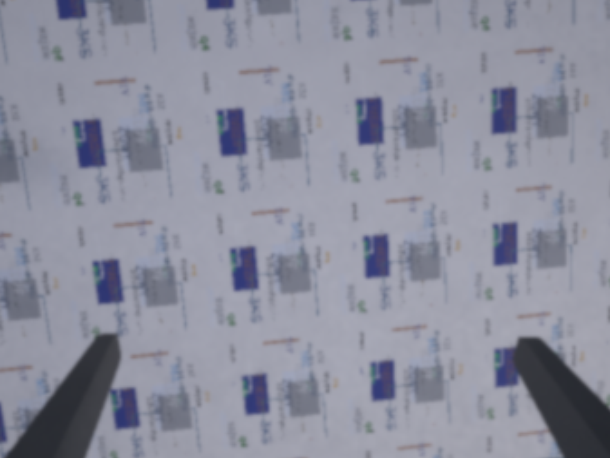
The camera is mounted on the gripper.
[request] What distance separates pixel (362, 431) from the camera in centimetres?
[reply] 21.3cm.
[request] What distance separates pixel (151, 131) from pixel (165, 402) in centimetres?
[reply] 10.9cm.
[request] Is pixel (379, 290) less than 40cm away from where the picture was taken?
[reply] Yep.
